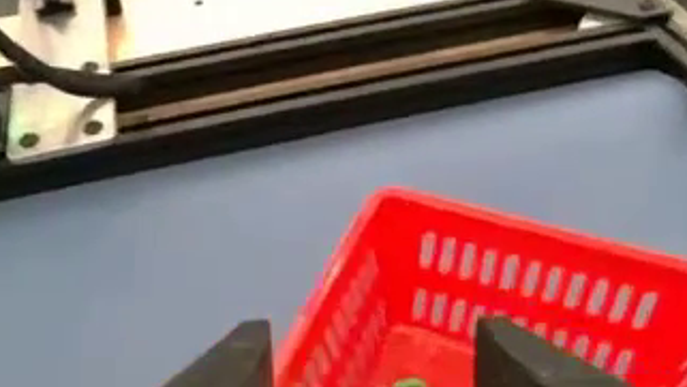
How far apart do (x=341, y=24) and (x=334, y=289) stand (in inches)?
9.28

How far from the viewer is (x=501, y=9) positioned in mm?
416

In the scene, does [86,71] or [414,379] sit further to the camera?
[86,71]

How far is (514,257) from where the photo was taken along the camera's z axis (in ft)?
0.767

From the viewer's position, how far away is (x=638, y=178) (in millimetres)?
326

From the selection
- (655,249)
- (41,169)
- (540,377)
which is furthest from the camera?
(41,169)

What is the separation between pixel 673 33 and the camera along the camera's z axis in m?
0.388

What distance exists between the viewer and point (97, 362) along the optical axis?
25.6 centimetres

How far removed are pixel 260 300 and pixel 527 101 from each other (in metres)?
0.184

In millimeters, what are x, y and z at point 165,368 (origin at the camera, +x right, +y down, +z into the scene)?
(-67, 66, 253)

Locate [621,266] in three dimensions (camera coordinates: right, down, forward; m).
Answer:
(0.084, 0.022, 0.215)

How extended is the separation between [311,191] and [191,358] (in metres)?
0.102

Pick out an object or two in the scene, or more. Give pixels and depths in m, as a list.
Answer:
- red basket [596, 298]: 0.225 m

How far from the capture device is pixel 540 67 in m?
0.375

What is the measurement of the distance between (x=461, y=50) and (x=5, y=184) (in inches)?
9.72

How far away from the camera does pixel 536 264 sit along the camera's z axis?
0.748 ft

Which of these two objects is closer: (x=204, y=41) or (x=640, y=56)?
(x=640, y=56)

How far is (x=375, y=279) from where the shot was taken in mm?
242
